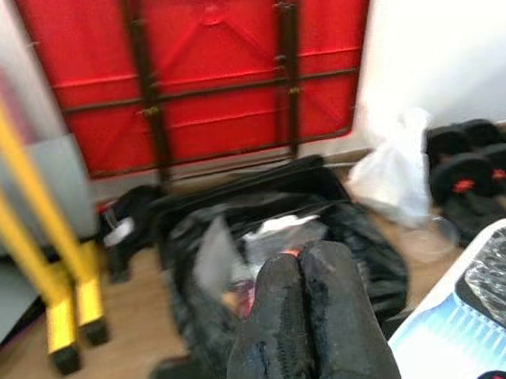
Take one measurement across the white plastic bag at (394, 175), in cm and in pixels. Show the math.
Real span ≈ 34.6 cm
Edge pixels: (383, 215), (413, 107)
Span in pixels = √((413 − 383)² + (215 − 107)²) = 112 px
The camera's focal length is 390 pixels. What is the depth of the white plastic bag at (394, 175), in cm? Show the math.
Distance from the camera = focal length × real span / span in pixels = 390 × 34.6 / 112 = 120.5 cm
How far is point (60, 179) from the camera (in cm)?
90.1
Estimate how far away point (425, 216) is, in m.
1.185
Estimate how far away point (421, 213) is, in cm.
118.0
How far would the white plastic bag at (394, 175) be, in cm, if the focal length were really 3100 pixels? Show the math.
Distance from the camera = focal length × real span / span in pixels = 3100 × 34.6 / 112 = 957.7 cm
